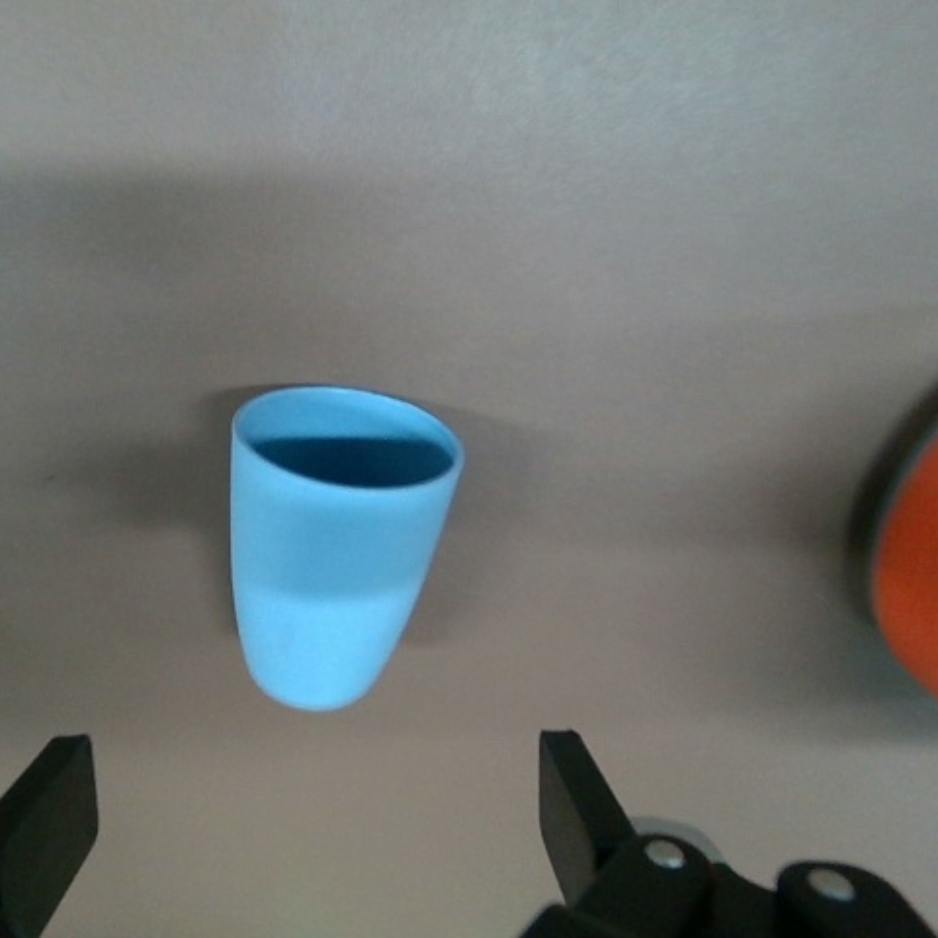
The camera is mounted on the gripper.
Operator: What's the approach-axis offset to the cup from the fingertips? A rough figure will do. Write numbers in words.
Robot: Three inches
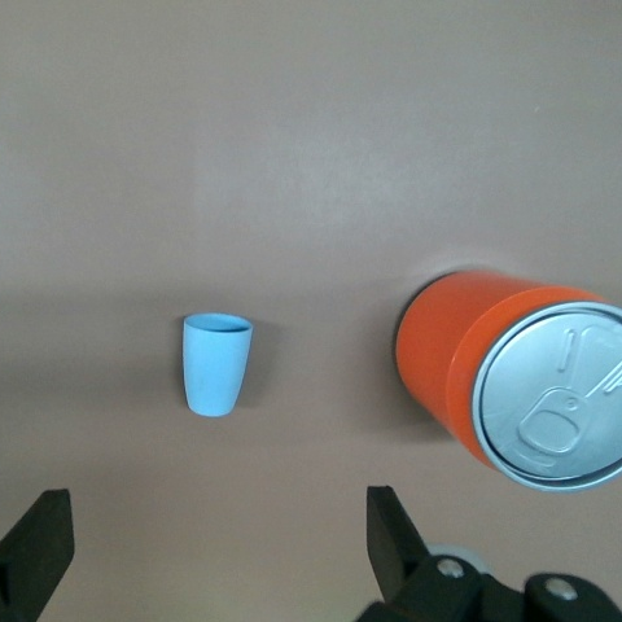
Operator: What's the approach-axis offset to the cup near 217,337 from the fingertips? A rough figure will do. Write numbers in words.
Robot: Fifteen inches
